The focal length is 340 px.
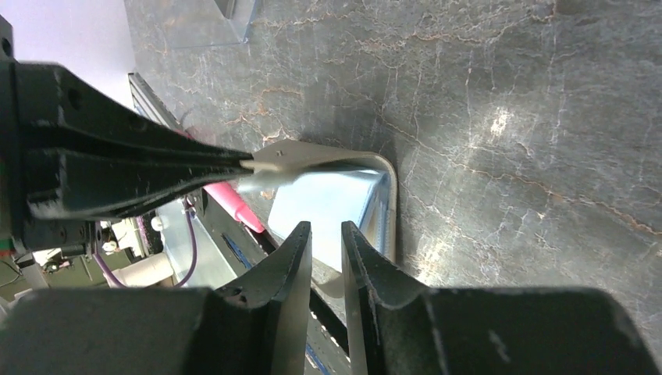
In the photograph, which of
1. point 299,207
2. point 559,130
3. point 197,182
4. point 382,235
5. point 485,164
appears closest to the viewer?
point 559,130

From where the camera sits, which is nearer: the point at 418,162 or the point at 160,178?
the point at 160,178

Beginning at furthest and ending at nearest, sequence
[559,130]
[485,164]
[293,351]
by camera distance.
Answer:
[485,164]
[559,130]
[293,351]

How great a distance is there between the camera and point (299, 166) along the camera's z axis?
21.8cm

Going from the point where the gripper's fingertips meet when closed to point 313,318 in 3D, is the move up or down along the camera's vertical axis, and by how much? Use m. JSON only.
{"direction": "down", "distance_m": 0.116}

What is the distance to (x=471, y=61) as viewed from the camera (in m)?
0.146

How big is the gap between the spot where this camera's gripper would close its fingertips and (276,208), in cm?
11.2

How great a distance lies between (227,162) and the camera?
0.635 feet

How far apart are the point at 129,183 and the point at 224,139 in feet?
0.870

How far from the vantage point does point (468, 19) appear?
0.468ft

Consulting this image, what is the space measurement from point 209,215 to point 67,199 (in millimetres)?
425

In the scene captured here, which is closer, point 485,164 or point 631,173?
point 631,173

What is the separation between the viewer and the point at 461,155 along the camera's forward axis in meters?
0.163

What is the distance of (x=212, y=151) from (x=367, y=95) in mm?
95

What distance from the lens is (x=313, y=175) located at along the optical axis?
22.0 centimetres

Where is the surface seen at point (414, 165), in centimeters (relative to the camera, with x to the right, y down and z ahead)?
(4.7, -1.3, 18.8)

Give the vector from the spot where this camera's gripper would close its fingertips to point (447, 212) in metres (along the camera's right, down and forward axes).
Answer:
(0.064, -0.004, 0.030)

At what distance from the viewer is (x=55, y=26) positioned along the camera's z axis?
23.76 inches

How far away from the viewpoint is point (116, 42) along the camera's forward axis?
675mm

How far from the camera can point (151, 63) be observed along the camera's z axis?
0.558 m

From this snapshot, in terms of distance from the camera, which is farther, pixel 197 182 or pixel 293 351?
pixel 197 182

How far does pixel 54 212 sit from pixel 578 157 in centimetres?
18.4

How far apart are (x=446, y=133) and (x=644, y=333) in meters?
0.109

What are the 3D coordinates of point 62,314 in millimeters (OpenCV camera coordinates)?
(-26, 12, 32)

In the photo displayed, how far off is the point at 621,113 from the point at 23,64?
19.6 centimetres

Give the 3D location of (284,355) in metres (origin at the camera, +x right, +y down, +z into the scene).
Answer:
(-0.009, 0.032, 0.064)

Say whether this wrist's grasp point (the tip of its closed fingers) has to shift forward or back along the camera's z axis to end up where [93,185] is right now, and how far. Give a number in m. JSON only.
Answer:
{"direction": "back", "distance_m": 0.028}
